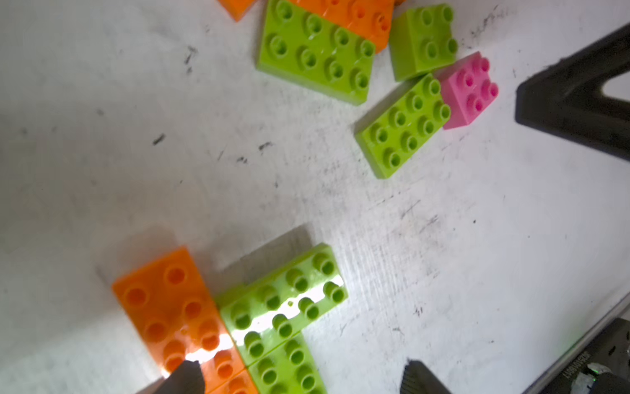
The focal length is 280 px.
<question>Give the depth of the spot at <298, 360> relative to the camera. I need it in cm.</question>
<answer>~14.1 cm</answer>
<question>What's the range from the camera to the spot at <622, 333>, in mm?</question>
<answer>~314 mm</answer>
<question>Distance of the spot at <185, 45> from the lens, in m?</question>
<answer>~0.132 m</answer>
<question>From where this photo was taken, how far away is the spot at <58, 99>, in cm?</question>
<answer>~11.3 cm</answer>
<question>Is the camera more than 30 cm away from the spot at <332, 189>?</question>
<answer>No</answer>
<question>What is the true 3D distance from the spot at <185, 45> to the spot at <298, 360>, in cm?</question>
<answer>~15.4 cm</answer>
